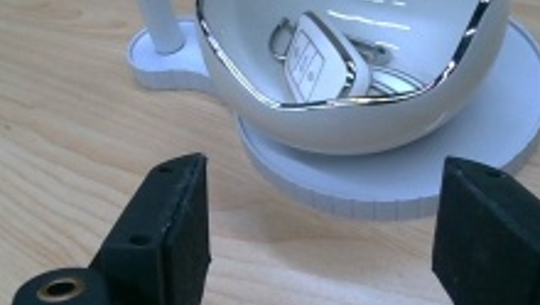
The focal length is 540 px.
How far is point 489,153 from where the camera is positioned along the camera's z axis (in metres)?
0.247

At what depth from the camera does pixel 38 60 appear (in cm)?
39.8

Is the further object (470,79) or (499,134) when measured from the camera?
(499,134)

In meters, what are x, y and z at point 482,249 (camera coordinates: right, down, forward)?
(0.034, 0.016, 0.084)

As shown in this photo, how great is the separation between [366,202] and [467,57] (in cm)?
7.8

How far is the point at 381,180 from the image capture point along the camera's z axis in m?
0.249

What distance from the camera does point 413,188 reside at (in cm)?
24.2

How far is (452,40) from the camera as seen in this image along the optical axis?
0.891 ft

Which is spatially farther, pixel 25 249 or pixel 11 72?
pixel 11 72

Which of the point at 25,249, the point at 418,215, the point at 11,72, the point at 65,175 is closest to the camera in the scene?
the point at 418,215

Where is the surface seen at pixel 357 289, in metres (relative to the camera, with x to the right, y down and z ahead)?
(0.038, 0.060, 0.230)

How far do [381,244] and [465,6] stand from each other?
121mm

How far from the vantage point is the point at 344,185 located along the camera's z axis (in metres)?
0.251

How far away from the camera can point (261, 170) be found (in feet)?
0.915

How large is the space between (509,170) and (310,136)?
99 millimetres

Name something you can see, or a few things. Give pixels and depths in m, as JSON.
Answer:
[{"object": "bowl", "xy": [349, 124], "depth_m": 0.210}, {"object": "white key fob", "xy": [317, 57], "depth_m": 0.259}]

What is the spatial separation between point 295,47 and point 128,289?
218 millimetres

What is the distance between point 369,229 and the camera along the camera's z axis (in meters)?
0.248
